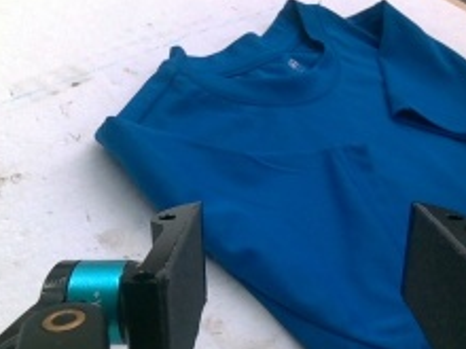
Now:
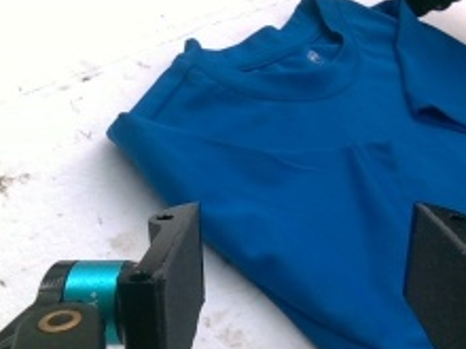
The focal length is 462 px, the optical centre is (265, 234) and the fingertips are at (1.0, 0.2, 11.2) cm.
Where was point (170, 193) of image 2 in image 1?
[156, 193]
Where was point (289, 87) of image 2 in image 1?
[270, 93]
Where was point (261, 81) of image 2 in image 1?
[244, 87]
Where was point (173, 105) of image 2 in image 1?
[158, 109]
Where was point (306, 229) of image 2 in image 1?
[284, 226]
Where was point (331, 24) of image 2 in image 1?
[311, 32]
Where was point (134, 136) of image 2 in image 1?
[121, 139]
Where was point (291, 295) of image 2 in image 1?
[268, 286]
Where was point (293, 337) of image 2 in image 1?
[270, 326]
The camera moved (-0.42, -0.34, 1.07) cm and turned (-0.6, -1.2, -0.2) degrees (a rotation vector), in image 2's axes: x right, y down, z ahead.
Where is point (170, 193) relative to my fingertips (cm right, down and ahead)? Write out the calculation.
Match in image 1: (156, 193)
Lens distortion: small
Without the rotation = (156, 193) rotated by (0.6, 1.2, 0.2) degrees = (166, 188)
Shift in y = 188 - 193 = -5 px, too small to triangulate
Estimated depth ≈ 17.6 cm
Right of the camera = (x - centre x) · depth / focal length = (170 - 265) · 17.6 / 462 = -3.6 cm
Down from the camera = (y - centre y) · depth / focal length = (193 - 234) · 17.6 / 462 = -1.6 cm
Offset = (right, down, depth) - fingertips = (-3.6, -1.6, 17.6) - (1.0, 0.2, 11.2) = (-4.6, -1.8, 6.4) cm
Between the fingers? no
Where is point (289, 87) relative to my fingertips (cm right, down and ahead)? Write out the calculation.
Match in image 1: (270, 93)
Lens distortion: small
Without the rotation = (270, 93) rotated by (0.6, 1.2, 0.2) degrees = (280, 88)
Shift in x = 280 - 289 = -9 px, too small to triangulate
Estimated depth ≈ 24.7 cm
Right of the camera = (x - centre x) · depth / focal length = (289 - 265) · 24.7 / 462 = 1.3 cm
Down from the camera = (y - centre y) · depth / focal length = (87 - 234) · 24.7 / 462 = -7.9 cm
Offset = (right, down, depth) - fingertips = (1.3, -7.9, 24.7) - (1.0, 0.2, 11.2) = (0.3, -8.1, 13.5) cm
Between the fingers? no
